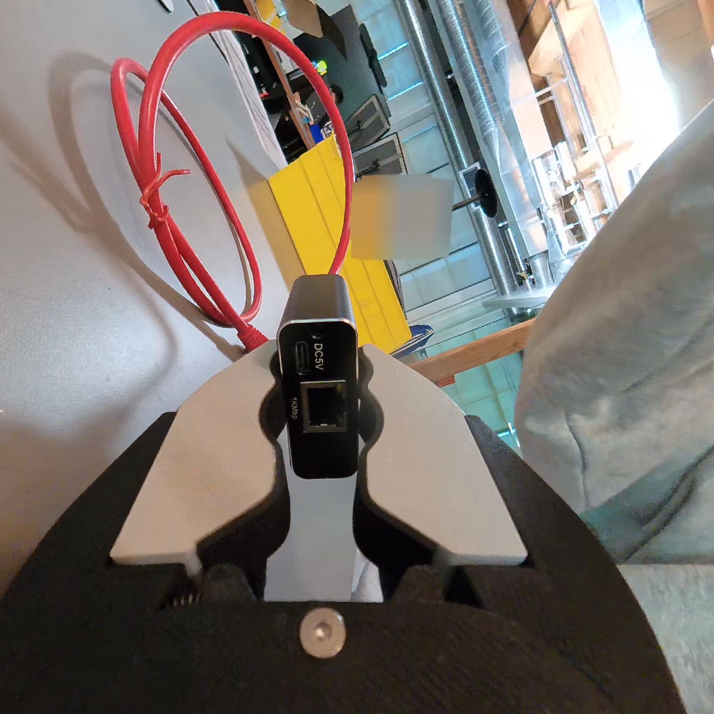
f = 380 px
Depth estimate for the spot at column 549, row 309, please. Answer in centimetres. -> From the viewpoint of this photo, the spot at column 549, row 309 is 23.1 cm away.
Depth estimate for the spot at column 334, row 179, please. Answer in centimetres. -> From the viewpoint of this photo, the spot at column 334, row 179 is 49.8 cm away.
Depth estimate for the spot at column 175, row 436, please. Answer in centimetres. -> From the viewpoint of this photo, the spot at column 175, row 436 is 8.3 cm away.
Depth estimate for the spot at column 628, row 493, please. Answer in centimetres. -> From the viewpoint of this photo, the spot at column 628, row 493 is 26.1 cm away.
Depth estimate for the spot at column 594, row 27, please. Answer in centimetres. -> From the viewpoint of this photo, the spot at column 594, row 27 is 383.6 cm away.
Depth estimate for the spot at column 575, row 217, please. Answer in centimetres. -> From the viewpoint of this photo, the spot at column 575, row 217 is 470.3 cm away.
